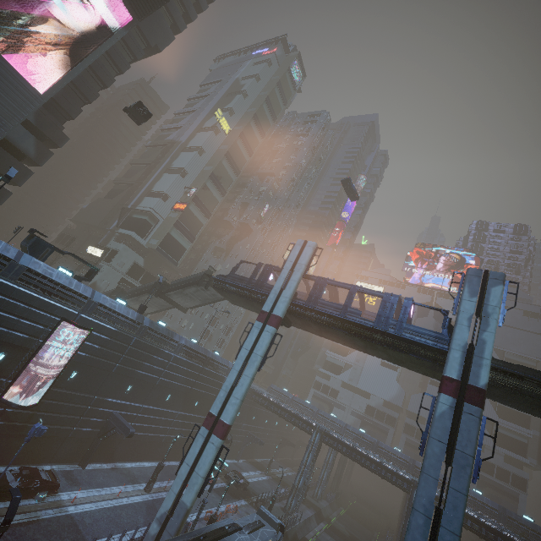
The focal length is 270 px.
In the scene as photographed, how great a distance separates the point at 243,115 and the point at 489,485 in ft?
316

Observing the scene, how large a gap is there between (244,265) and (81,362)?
40.5 metres

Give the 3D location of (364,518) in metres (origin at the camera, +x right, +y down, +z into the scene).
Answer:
(20.20, 53.17, 57.97)

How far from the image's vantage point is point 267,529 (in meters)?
21.5

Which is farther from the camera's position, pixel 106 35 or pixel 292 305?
pixel 106 35

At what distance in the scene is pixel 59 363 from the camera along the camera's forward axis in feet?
72.9

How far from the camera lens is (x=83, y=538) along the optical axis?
18125mm

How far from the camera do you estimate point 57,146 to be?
3052 centimetres

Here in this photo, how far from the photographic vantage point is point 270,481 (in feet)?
153

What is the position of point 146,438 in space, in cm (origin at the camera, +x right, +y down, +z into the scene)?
(-1416, 1918, 3092)

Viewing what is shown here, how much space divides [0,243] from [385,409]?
83223mm

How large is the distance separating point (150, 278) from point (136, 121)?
26916 mm

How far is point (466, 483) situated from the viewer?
45.4ft

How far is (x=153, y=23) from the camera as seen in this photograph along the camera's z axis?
3553cm

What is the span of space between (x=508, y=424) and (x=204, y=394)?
232 ft

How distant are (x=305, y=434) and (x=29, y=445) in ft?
235

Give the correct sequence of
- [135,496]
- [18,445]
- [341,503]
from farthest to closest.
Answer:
[341,503] > [135,496] > [18,445]

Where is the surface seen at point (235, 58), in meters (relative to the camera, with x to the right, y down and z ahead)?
(-9.32, -56.26, 71.88)

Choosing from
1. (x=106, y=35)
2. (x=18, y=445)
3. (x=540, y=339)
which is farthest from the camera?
(x=540, y=339)

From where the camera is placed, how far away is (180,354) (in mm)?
33812

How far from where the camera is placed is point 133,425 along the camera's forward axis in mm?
29062

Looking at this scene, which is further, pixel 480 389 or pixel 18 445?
pixel 18 445

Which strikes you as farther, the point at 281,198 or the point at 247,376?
the point at 281,198
